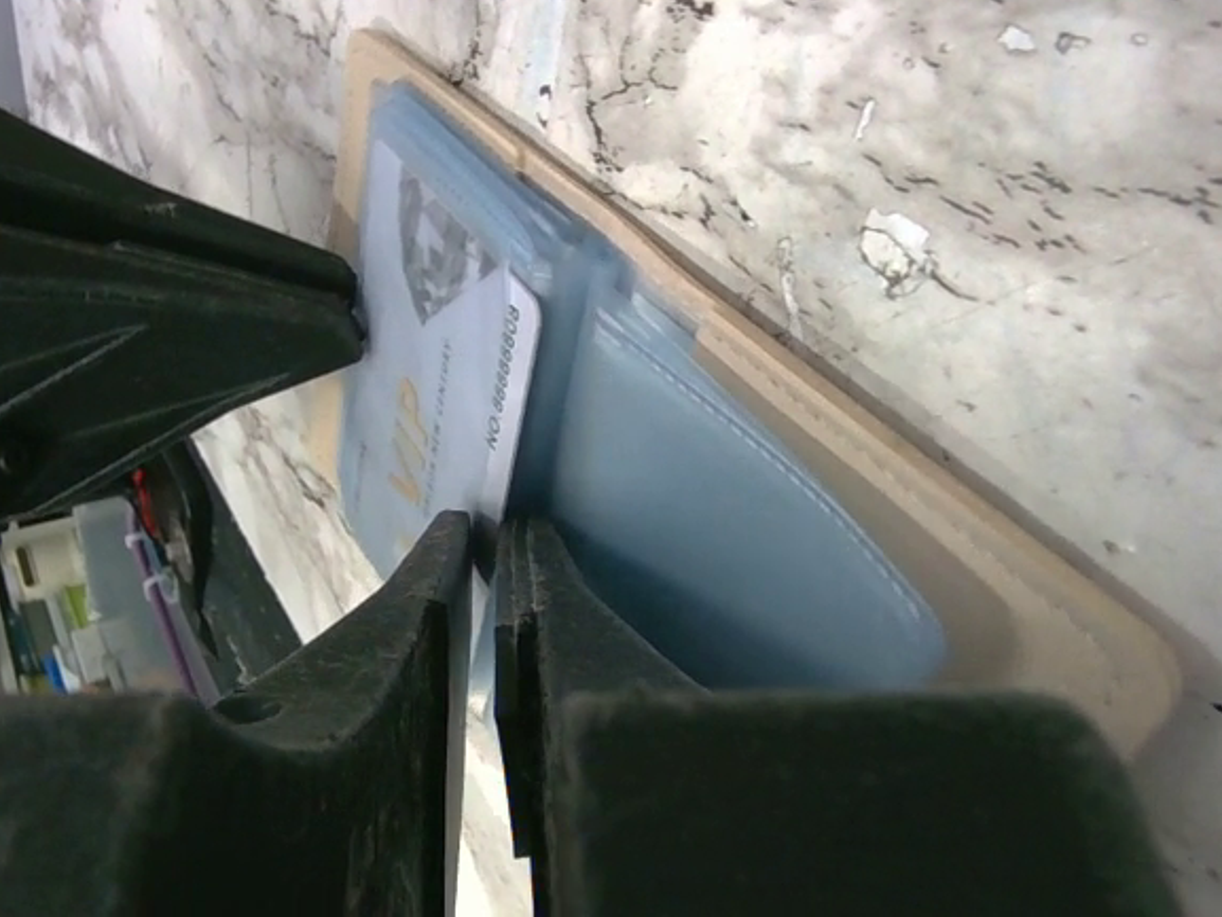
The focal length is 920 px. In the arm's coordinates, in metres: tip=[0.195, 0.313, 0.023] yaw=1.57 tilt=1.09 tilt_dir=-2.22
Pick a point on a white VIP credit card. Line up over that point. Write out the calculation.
White VIP credit card: pixel (437, 386)
Where the gripper would land: (549, 512)
Gap right in the image: about -0.016 m
Gap up in the image: about 0.020 m
Image right, in the arm's axes = (cos(yaw), sin(yaw)) = (cos(1.57), sin(1.57)) = (0.001, 1.000)
Image up, in the arm's axes = (-sin(yaw), cos(yaw)) = (-1.000, 0.001)
Move = gap right * image right + gap up * image up = -0.016 * (0.001, 1.000) + 0.020 * (-1.000, 0.001) = (-0.020, -0.016) m
Target = tip + move = (0.195, 0.313) + (-0.020, -0.016) = (0.175, 0.297) m
Length of the move = sqrt((-0.020)^2 + (-0.016)^2) = 0.026 m
Already lined up (within 0.02 m)? 0.026 >= 0.02, so no
